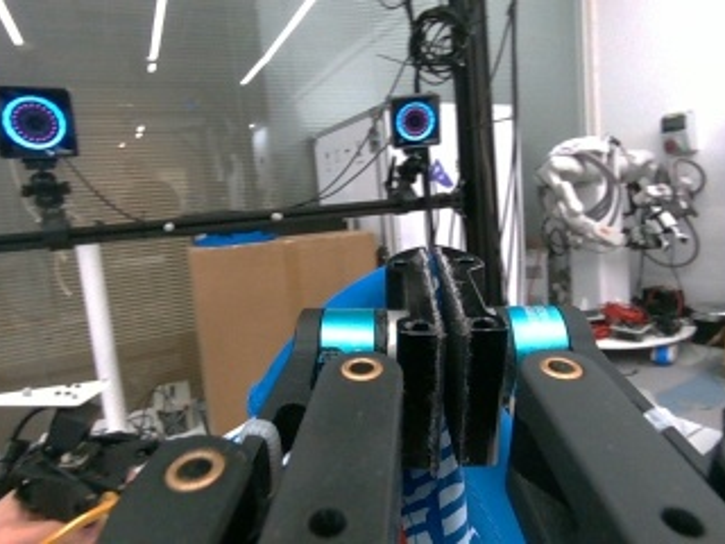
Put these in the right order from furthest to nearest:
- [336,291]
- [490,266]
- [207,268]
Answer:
[336,291] → [207,268] → [490,266]

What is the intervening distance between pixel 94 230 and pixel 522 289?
2.169 metres

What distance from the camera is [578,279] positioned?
10.130 feet

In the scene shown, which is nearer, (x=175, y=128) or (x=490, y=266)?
(x=490, y=266)

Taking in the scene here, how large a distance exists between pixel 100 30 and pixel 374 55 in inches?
54.19

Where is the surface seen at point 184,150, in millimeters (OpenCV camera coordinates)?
(-872, -596, 2445)

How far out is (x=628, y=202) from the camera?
2990mm

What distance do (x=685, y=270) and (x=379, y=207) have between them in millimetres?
2719

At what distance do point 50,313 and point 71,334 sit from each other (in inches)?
4.78

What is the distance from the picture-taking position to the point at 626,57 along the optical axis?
11.124ft

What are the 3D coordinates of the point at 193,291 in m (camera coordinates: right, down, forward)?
(-0.614, 0.071, 1.819)

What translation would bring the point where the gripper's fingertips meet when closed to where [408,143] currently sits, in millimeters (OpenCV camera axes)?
(109, -339, 1167)

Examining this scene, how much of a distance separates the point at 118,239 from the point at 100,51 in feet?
5.370

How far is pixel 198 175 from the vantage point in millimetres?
2482

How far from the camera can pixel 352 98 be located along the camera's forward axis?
276.7 centimetres

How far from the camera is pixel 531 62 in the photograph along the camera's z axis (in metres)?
3.371

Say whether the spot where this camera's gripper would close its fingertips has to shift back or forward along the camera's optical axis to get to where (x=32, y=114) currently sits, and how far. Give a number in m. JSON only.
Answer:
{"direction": "forward", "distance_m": 0.771}

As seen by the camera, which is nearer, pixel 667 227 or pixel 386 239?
pixel 386 239

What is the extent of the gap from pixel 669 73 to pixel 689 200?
86.5 cm

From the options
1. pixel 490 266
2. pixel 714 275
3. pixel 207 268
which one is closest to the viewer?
pixel 490 266

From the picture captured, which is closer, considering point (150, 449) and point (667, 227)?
point (150, 449)

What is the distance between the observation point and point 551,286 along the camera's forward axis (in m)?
3.132

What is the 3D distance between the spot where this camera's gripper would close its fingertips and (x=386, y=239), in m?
2.015

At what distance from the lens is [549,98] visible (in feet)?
11.378

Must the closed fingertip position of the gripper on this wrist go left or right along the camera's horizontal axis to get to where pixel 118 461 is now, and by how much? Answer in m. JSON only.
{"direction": "left", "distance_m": 0.222}

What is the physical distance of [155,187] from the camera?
2.406 meters

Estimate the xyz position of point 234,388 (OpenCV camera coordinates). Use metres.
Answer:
(-0.487, 0.446, 1.899)
